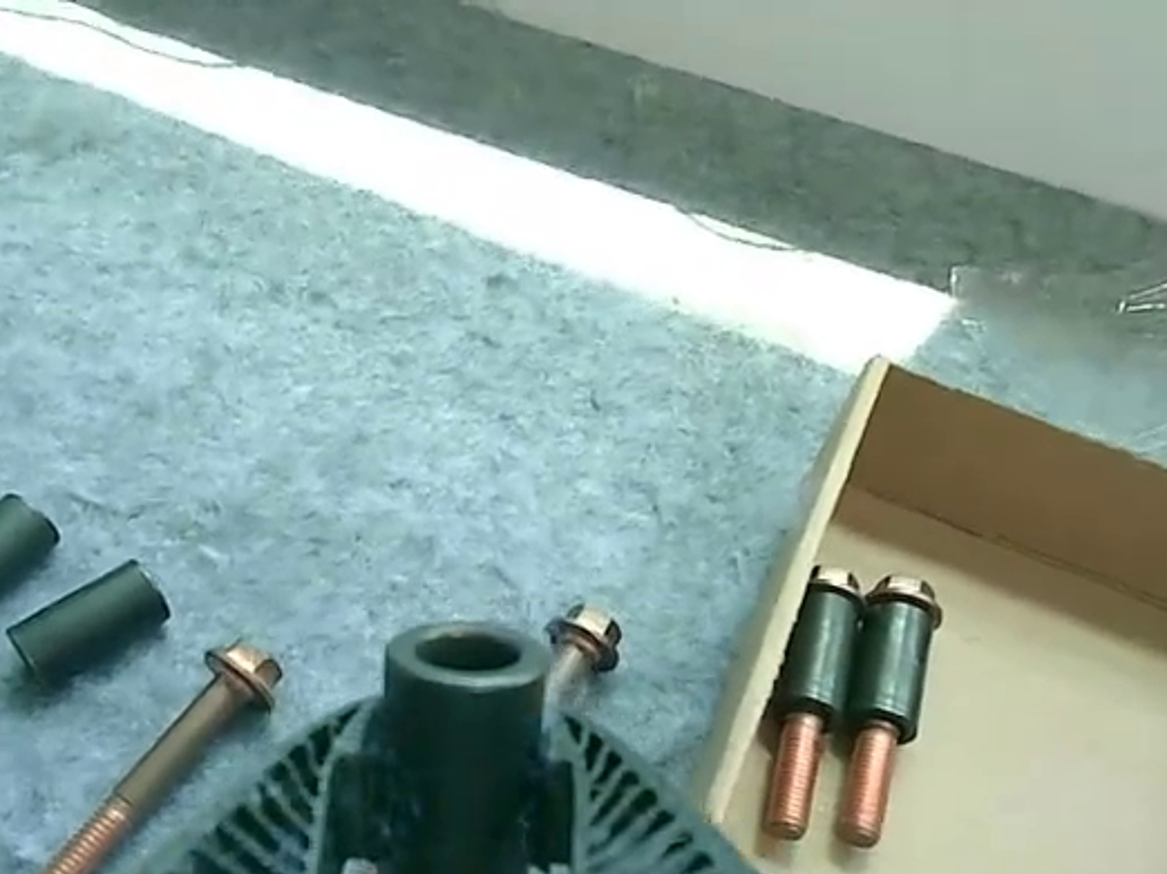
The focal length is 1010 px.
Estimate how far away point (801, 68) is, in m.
0.445
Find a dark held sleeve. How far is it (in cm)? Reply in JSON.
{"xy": [468, 772], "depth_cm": 10.7}
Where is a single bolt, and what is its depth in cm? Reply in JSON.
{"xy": [155, 772], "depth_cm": 22.9}
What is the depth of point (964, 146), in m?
0.445
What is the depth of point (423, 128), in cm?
40.8
